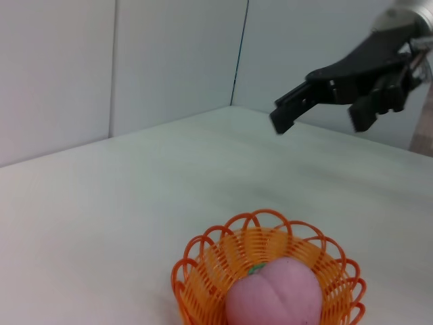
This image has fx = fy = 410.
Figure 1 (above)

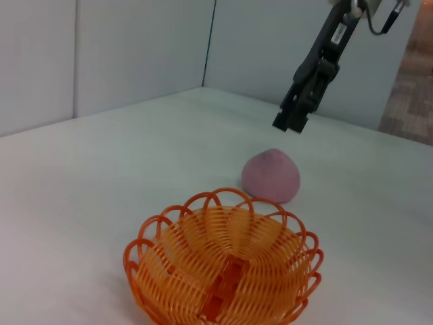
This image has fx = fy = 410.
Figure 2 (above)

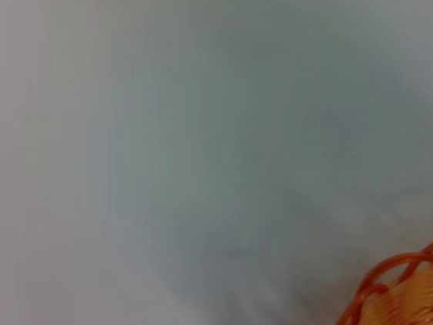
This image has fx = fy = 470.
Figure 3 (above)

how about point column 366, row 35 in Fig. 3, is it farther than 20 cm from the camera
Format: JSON {"result": true}
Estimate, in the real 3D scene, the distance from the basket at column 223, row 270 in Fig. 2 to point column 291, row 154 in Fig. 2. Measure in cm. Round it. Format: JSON {"result_cm": 31}
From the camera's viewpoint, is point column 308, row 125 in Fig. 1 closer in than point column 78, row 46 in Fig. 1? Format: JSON {"result": false}
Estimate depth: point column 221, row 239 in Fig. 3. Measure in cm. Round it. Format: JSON {"result_cm": 22}
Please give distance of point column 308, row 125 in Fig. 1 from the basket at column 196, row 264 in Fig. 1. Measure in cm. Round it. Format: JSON {"result_cm": 60}
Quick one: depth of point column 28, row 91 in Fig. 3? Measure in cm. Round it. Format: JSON {"result_cm": 25}
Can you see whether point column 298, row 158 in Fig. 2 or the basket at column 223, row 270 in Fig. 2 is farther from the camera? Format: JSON {"result": "point column 298, row 158 in Fig. 2"}
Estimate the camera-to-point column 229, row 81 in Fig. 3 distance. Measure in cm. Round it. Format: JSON {"result_cm": 25}
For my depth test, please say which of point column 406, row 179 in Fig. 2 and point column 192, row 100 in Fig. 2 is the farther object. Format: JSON {"result": "point column 192, row 100 in Fig. 2"}
